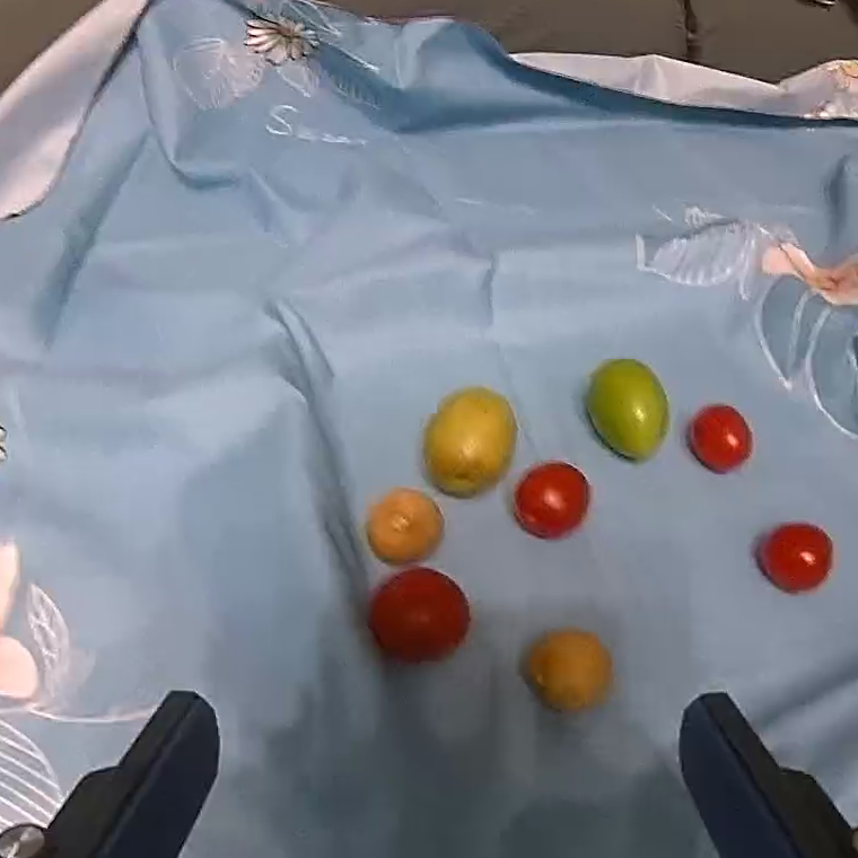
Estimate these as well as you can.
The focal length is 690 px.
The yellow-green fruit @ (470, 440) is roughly 1.4 in across.
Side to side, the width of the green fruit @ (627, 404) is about 1.3 in.
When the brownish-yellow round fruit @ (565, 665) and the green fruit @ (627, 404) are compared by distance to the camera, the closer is the brownish-yellow round fruit.
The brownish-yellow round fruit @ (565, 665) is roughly 1.1 in across.
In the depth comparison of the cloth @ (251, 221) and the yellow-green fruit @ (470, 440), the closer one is the yellow-green fruit.
